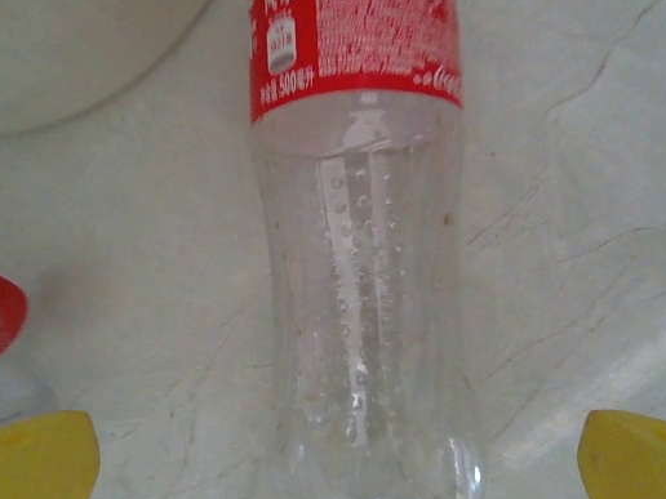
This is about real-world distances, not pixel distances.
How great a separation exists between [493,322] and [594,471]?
89mm

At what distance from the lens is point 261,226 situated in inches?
7.28

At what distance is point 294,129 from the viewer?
0.439ft

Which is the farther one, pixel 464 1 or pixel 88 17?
pixel 464 1

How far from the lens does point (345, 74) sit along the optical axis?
12.1cm

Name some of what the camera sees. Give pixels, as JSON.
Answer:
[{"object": "red-label bottle", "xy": [360, 324]}]

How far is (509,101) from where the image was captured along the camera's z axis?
0.17m

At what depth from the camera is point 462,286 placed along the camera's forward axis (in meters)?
0.18

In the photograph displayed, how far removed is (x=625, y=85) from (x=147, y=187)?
0.17 m

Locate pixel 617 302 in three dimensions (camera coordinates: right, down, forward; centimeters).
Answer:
(9.7, 1.8, 17.2)

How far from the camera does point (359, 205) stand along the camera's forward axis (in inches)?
5.32

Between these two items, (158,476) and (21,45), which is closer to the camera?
(21,45)

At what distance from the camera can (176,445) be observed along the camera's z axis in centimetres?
18.9

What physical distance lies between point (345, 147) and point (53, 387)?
0.15 m

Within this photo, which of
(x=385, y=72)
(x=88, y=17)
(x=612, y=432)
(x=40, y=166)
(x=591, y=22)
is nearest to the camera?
(x=612, y=432)

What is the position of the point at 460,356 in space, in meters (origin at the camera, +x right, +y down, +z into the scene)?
(0.045, 0.038, 0.178)

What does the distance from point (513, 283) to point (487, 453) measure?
0.06 meters

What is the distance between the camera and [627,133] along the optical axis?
171 millimetres
